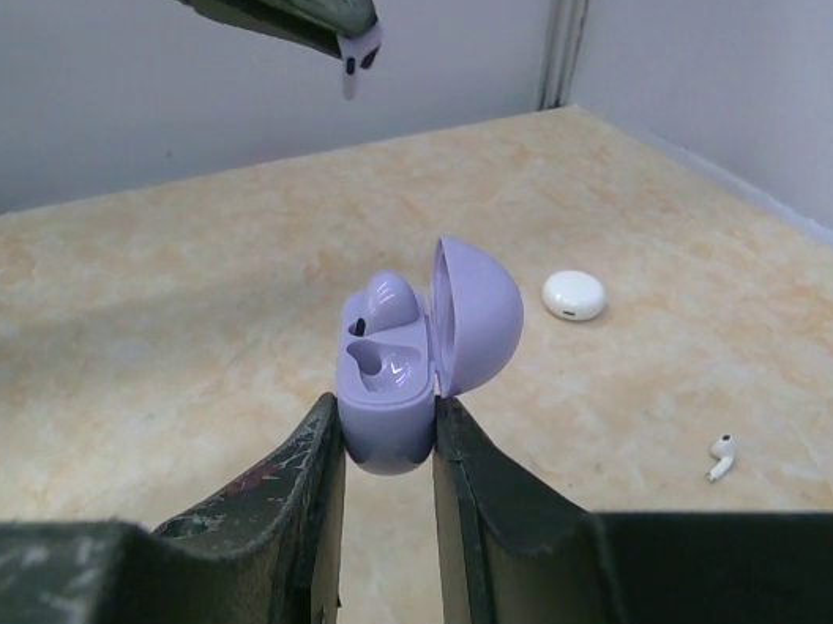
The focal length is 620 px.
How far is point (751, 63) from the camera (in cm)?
61.7
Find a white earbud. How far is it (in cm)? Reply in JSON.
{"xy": [723, 449], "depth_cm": 37.9}
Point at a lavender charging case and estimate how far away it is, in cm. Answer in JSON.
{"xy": [461, 342], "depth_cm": 11.8}
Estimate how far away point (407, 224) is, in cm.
58.4
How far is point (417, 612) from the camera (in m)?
0.308
